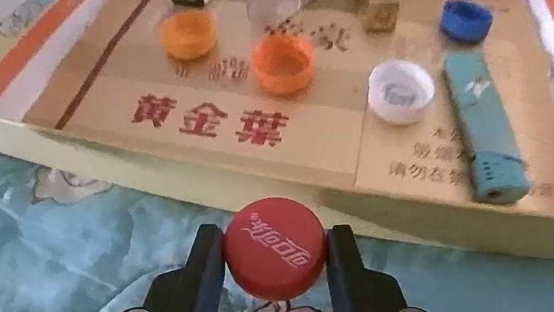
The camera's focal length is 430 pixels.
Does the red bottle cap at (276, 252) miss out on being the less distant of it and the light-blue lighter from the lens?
No
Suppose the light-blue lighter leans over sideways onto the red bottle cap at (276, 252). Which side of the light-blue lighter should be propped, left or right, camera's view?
Left
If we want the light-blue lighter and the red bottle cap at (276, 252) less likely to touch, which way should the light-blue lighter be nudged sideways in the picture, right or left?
Right
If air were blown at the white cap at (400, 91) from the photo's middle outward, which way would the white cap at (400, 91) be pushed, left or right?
Right
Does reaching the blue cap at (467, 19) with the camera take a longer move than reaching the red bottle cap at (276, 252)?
Yes
